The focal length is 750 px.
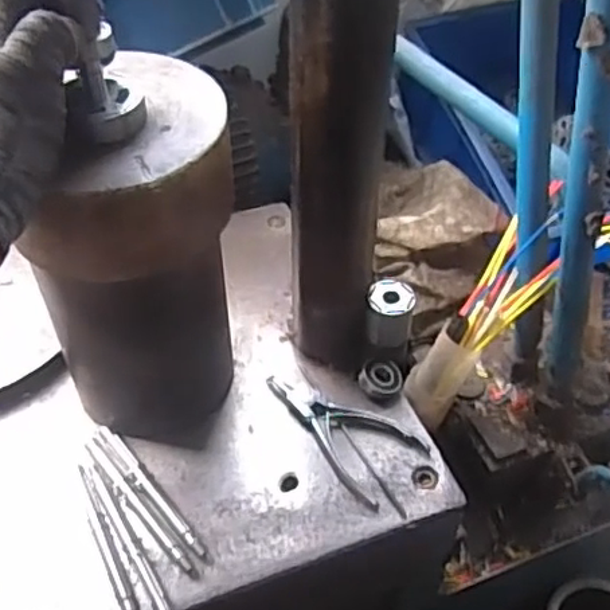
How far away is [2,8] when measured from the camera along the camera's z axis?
1.225ft

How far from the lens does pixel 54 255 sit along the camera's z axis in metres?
0.448

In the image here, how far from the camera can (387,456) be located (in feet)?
1.927

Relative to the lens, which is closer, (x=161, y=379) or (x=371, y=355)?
(x=161, y=379)

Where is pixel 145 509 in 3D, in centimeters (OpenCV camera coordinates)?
(-11.7, 15.0, 54.3)

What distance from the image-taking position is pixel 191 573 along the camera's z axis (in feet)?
1.697

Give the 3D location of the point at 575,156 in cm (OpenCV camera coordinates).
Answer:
(19.2, -10.5, 54.8)

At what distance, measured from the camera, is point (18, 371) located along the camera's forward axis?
2.093ft

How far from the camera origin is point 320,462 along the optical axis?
581 mm

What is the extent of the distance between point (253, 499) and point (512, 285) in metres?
0.287

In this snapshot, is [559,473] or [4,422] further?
[559,473]

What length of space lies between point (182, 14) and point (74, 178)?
35.9 cm

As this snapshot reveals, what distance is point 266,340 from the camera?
2.185 feet

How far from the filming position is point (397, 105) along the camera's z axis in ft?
3.692

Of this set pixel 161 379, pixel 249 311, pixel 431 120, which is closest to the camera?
pixel 161 379

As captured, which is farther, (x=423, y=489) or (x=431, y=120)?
(x=431, y=120)

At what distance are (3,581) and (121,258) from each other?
0.844 ft

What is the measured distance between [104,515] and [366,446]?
206 millimetres

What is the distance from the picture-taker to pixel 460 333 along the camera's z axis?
672 mm

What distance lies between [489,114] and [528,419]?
0.930 feet

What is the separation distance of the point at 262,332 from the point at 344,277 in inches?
4.51

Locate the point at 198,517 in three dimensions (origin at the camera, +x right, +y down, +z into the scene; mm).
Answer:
(-79, 157, 546)

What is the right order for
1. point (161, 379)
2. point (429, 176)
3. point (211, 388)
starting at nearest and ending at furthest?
point (161, 379) < point (211, 388) < point (429, 176)
